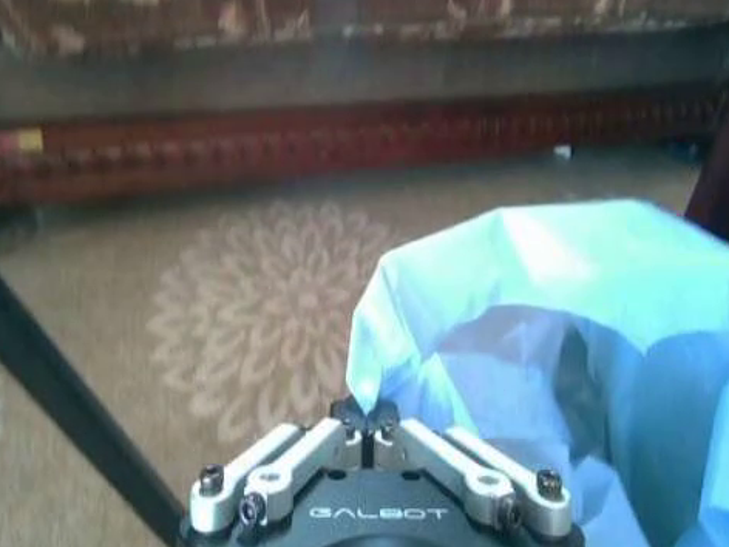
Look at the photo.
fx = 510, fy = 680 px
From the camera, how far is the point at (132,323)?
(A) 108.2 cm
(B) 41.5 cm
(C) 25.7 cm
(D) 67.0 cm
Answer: (D) 67.0 cm
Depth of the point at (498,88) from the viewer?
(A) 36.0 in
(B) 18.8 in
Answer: (A) 36.0 in
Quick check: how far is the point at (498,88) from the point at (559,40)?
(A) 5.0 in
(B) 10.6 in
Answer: (A) 5.0 in
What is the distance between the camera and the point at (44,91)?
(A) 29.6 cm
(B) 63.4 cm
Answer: (B) 63.4 cm
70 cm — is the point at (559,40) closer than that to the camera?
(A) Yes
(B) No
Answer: (B) No
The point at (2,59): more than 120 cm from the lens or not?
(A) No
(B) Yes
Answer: (A) No
